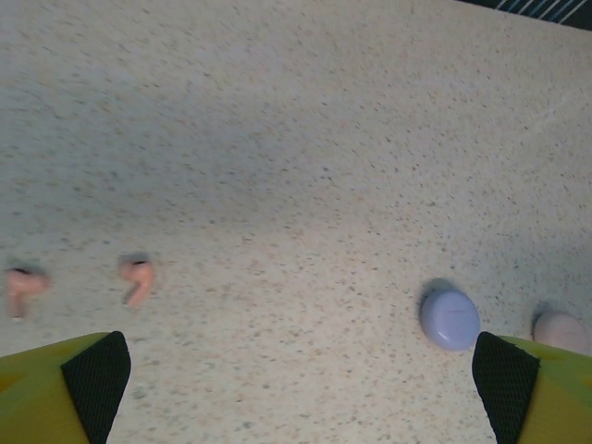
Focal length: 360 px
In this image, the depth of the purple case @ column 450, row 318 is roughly 28.3 centimeters.
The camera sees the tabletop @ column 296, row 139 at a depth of 32.1 centimeters.
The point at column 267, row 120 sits 31.9 centimeters from the camera.
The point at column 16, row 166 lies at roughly 24.9 centimeters from the camera.
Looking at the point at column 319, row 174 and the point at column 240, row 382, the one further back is the point at column 319, row 174.
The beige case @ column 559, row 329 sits 30.9 centimeters from the camera.
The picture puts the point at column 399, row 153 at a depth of 34.9 centimeters.
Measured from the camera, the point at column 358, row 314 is 28.4 centimeters away.
